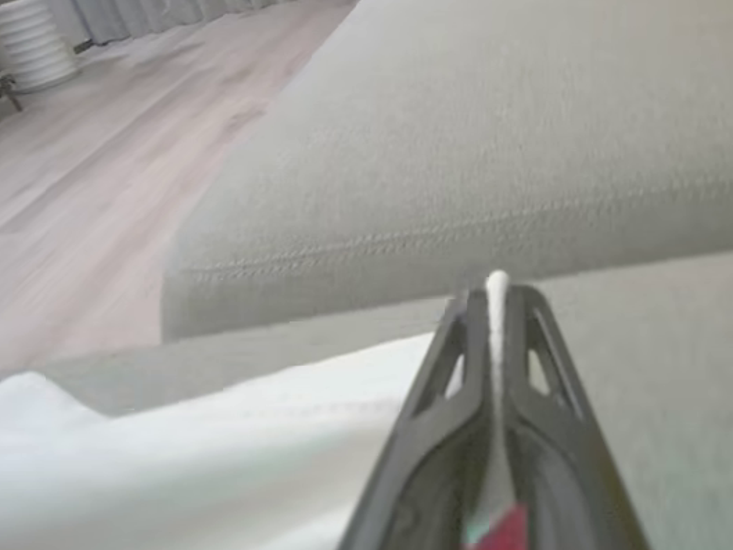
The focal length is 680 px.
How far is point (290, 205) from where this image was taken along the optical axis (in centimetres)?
48.8

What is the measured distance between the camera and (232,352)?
12.78 inches

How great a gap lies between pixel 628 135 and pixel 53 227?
4.873ft

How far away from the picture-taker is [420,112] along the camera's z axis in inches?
20.73

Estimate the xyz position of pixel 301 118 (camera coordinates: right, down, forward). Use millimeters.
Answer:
(-55, -137, 613)

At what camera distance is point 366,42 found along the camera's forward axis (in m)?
0.77

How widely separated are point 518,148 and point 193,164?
4.623 ft

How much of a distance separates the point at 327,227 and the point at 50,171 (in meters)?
1.80

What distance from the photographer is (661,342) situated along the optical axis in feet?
0.75

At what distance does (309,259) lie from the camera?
46.1 centimetres

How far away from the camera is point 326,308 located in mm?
455

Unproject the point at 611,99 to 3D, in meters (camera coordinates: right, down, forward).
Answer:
(0.171, -0.124, 0.456)

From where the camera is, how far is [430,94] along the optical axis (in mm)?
550

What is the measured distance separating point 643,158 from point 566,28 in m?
0.25

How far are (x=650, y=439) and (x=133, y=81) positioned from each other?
2.90 metres

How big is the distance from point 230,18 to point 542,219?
3.46 metres

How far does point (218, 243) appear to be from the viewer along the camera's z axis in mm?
497

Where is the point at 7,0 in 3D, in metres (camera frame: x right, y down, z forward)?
(-1.478, -1.147, 3.082)
